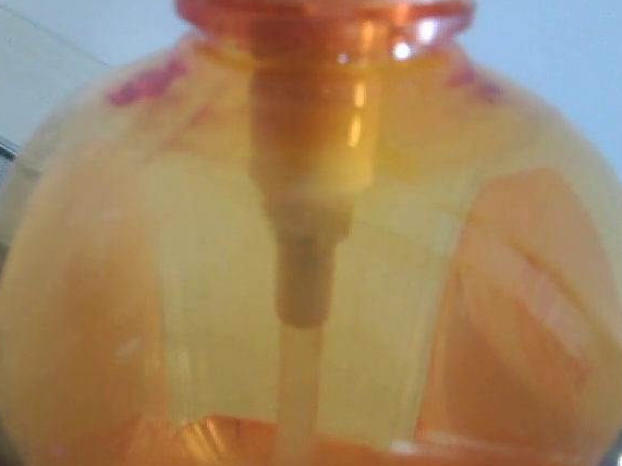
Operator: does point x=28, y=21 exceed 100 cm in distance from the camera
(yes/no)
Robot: No
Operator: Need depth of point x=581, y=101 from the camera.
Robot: Somewhere near 45.2 cm.
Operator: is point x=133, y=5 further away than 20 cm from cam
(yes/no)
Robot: Yes
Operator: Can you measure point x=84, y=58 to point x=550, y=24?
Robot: ~40.3 cm
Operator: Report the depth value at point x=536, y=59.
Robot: It's 44.1 cm away.
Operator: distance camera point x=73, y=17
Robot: About 47.9 cm.
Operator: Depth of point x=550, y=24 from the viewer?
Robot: Close to 42.5 cm.
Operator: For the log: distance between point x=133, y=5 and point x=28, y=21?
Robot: About 10.7 cm, straight-line.
